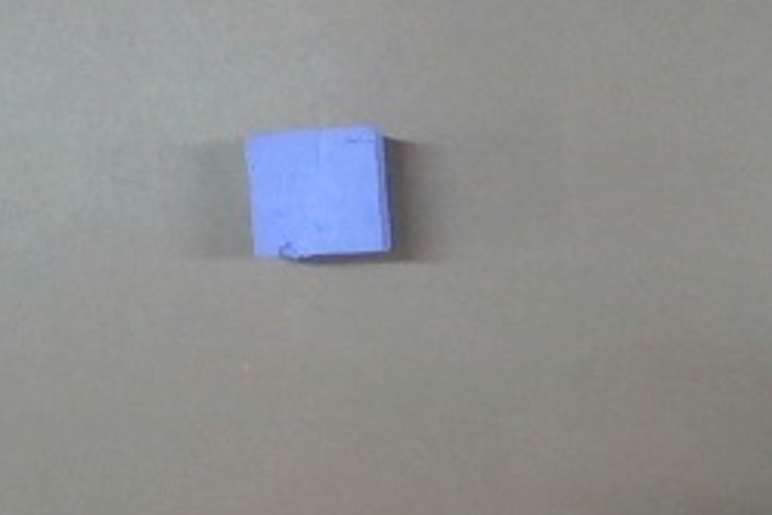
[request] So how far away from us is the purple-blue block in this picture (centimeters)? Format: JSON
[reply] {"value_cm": 56.7}
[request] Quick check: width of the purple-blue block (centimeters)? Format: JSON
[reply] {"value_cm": 6.3}
